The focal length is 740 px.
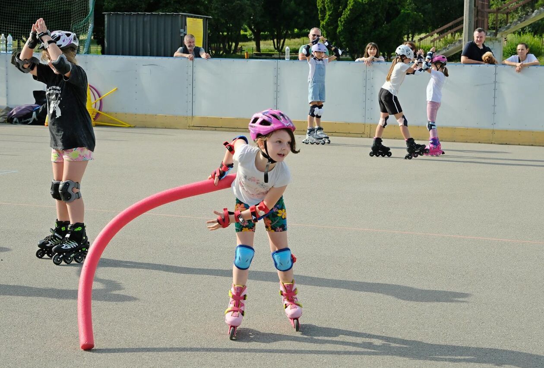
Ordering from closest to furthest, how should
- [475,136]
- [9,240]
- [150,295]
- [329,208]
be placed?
[150,295]
[9,240]
[329,208]
[475,136]

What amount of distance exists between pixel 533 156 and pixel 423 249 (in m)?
7.48

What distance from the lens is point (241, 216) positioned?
4.25 metres

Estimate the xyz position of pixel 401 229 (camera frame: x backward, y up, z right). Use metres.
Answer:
(-7.41, -0.45, 1.29)

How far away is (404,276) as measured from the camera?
579 cm

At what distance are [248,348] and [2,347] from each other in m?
1.40

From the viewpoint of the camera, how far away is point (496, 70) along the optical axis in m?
14.7

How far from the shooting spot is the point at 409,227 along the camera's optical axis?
752cm

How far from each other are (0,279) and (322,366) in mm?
2781

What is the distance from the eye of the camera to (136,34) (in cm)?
2341

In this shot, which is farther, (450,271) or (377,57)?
(377,57)

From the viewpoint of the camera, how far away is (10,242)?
6629mm

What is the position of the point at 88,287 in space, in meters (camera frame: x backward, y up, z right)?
(-4.37, -0.61, -1.08)

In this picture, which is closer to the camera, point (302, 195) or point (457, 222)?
point (457, 222)

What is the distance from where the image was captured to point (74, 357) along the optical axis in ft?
13.4

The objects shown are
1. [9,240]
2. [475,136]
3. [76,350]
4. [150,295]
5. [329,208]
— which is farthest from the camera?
[475,136]

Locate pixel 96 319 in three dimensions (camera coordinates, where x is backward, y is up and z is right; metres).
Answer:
(-4.73, -0.86, -1.12)

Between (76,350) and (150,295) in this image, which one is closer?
(76,350)

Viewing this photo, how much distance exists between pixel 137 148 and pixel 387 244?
25.3 ft

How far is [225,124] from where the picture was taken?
16656 millimetres

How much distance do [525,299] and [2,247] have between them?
4.32 m

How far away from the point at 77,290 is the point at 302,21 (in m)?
61.7

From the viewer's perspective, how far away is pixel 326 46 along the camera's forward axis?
593 inches
